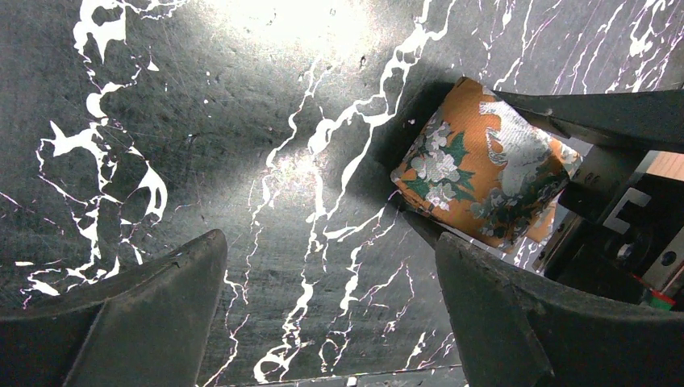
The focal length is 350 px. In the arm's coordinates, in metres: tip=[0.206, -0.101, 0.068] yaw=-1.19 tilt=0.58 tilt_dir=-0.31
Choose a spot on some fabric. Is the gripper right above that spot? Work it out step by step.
Fabric: at (483, 173)
Going straight down, the gripper lands at: (292, 189)
Error right in the image ~ 0.084 m
Error up in the image ~ 0.015 m
Image right, in the arm's axes = (cos(yaw), sin(yaw)) = (cos(-1.19), sin(-1.19)) = (0.372, -0.928)
Image up, in the arm's axes = (-sin(yaw), cos(yaw)) = (0.928, 0.372)
Move = error right * image right + error up * image up = 0.084 * (0.372, -0.928) + 0.015 * (0.928, 0.372) = (0.045, -0.072) m
Target = tip + move = (0.206, -0.101) + (0.045, -0.072) = (0.251, -0.173) m
Distance to move = sqrt(0.045**2 + (-0.072)**2) = 0.085 m
Lined up (within 0.02 m)? 0.085 >= 0.02, so no
